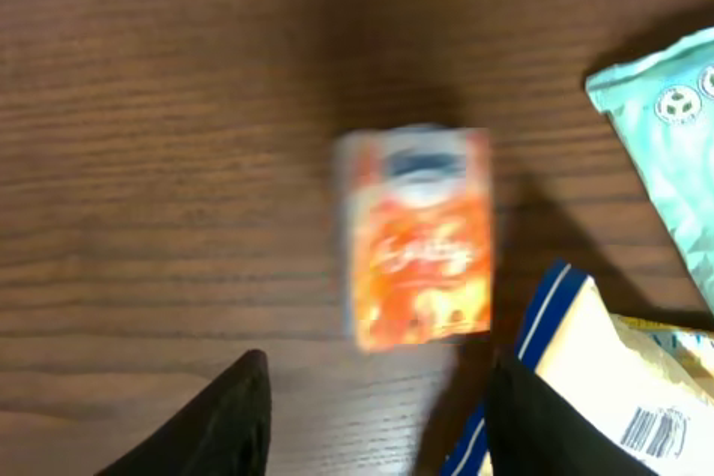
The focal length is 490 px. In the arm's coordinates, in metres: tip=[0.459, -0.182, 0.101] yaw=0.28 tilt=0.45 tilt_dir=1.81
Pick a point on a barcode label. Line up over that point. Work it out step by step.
Barcode label: pixel (656, 431)
Where the gripper would land: (366, 302)
Gap right in the picture ≈ 0.091 m
Gap up in the picture ≈ -0.035 m
Picture right, in the arm's axes = (cos(yaw), sin(yaw)) = (cos(0.28), sin(0.28)) = (0.961, 0.276)
Picture up, in the arm's axes = (-sin(yaw), cos(yaw)) = (-0.276, 0.961)
Move = gap right × picture right + gap up × picture up = 0.091 × (0.961, 0.276) + (-0.035) × (-0.276, 0.961) = (0.097, -0.009) m
Target = tip + move = (0.459, -0.182) + (0.097, -0.009) = (0.556, -0.191) m
Distance to move = √(0.097² + (-0.009)²) = 0.097 m
Lined up already (within 0.02 m)? 0.097 ≥ 0.02, so no
